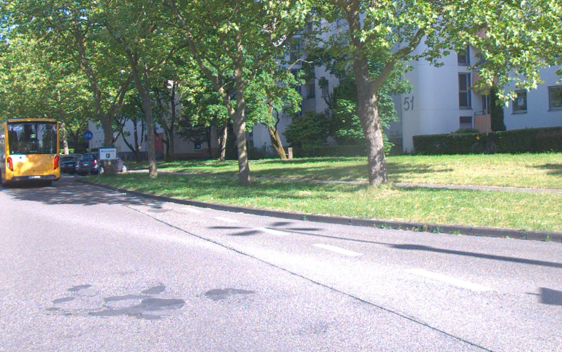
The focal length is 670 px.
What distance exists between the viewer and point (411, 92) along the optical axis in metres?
43.6

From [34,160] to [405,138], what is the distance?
23.6 m

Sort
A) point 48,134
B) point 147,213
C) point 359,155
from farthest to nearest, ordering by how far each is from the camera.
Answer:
point 359,155 > point 48,134 > point 147,213

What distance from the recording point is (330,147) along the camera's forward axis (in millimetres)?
50061

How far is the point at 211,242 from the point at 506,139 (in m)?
27.8

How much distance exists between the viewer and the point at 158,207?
1914cm

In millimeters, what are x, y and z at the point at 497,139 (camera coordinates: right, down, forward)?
(11793, -1904, 36404)

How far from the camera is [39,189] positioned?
3071cm

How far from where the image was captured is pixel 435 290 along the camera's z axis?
286 inches

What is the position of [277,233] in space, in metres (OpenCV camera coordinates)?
(-0.07, 1.03, 12.72)

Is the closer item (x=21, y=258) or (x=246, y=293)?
(x=246, y=293)

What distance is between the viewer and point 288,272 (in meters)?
8.66

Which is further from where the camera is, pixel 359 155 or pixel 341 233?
pixel 359 155

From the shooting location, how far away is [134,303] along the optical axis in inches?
279

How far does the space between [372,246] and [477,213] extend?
368 cm

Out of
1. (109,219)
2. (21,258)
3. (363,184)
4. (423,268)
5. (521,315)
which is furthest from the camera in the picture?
(363,184)

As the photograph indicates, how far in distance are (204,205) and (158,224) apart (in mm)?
4456

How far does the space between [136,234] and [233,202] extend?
559 cm

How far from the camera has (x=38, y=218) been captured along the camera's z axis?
16.9m

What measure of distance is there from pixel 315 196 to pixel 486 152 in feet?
52.1

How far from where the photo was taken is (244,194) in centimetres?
2030

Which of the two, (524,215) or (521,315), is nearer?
(521,315)

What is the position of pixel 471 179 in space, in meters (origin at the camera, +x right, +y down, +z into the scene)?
(6.71, 0.10, 23.67)
